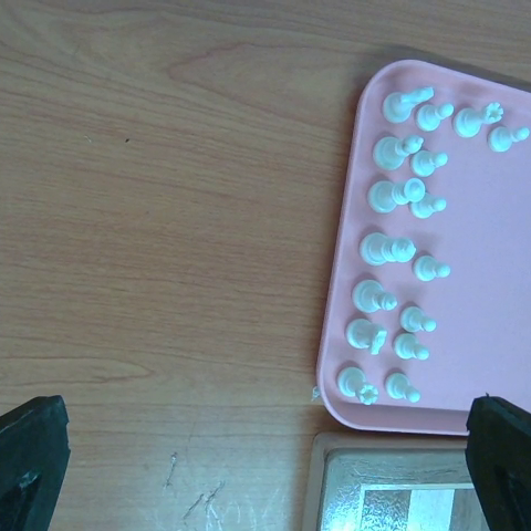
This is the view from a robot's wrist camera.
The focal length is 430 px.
Input: how far left-right is the pink tray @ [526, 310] relative to the hand
(Unit: inches) Number only. Use signs: + is left.
Output: -6.9
Input: how far is the pink tray in front of gripper along the direction its pointing
(Unit: inches) Number only.
Output: 7.2
